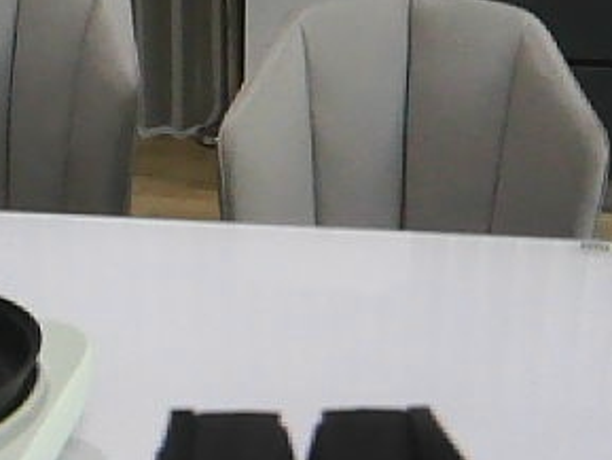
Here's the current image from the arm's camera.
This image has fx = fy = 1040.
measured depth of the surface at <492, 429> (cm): 61.7
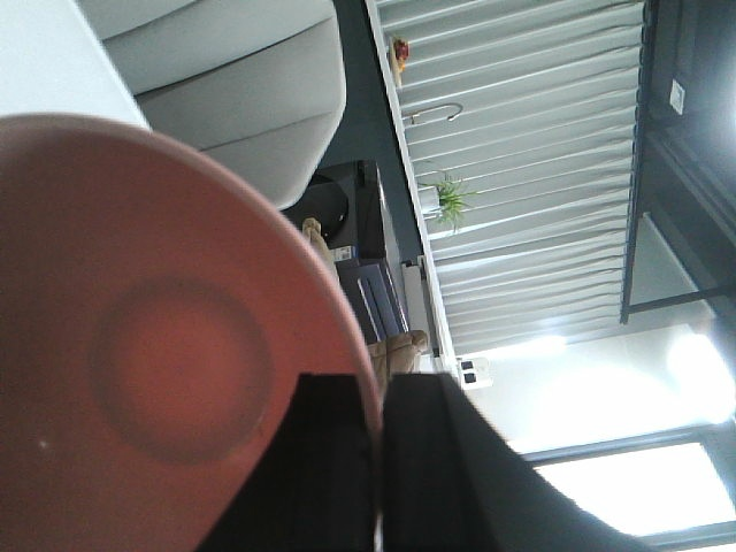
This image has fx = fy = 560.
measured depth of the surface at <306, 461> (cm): 8.7
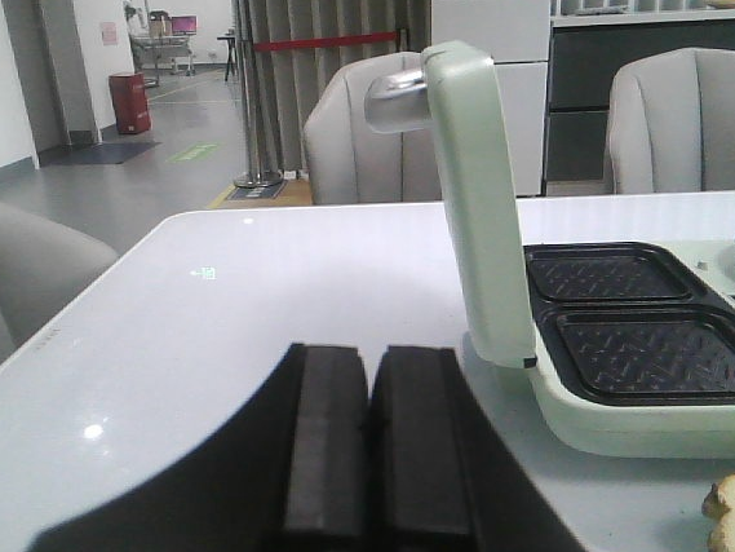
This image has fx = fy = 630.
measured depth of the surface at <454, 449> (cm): 8.6
